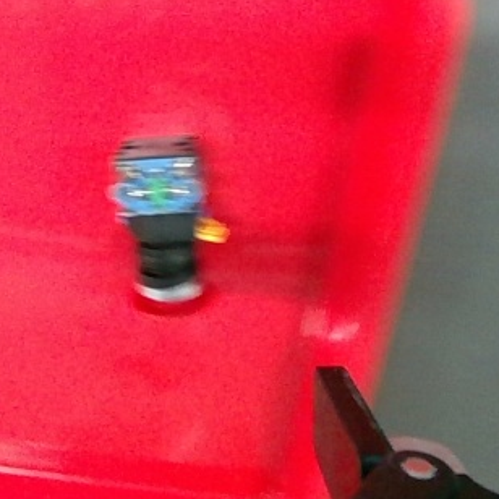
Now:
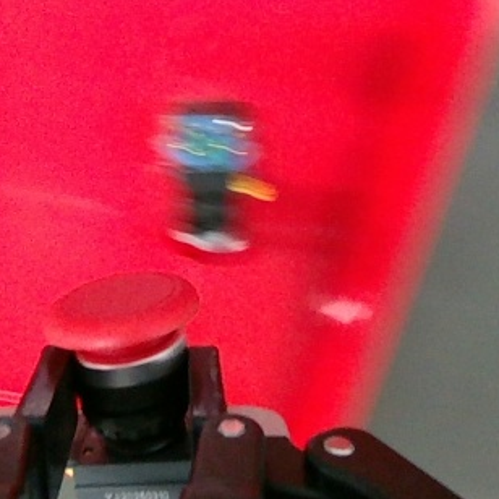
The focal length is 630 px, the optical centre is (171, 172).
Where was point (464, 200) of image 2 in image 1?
[443, 226]
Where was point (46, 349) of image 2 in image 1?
on the gripper
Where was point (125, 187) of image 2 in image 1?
[75, 233]
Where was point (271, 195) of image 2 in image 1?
[233, 233]
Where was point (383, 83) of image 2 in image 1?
[342, 106]
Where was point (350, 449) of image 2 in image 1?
on the gripper
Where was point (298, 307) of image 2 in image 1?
[274, 351]
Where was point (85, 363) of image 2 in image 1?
moved
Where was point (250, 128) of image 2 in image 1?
[200, 164]
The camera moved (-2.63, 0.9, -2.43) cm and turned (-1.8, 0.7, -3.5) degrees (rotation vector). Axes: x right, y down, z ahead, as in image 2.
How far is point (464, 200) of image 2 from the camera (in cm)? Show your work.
Match in image 1: (443, 226)
Lens distortion: small
Corrected for the turn = (443, 226) rotated by (1.8, -0.7, 3.5) degrees = (430, 222)
Parallax in x = 430 - 464 = -34 px
Pixels from centre = 430 - 171 = 259 px
Depth = (focal length * move right - pixels from centre * move ahead) / parallax = (630 * (-2.63) - 259 * (-2.43)) / (-34) = (-1656.9 - (-629.37)) / (-34) = -1027.53 / (-34) = 30.2 cm
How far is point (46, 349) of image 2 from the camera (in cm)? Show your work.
Match in image 1: it moves with the camera, so can't triangulate
Depth ≈ 15.8 cm
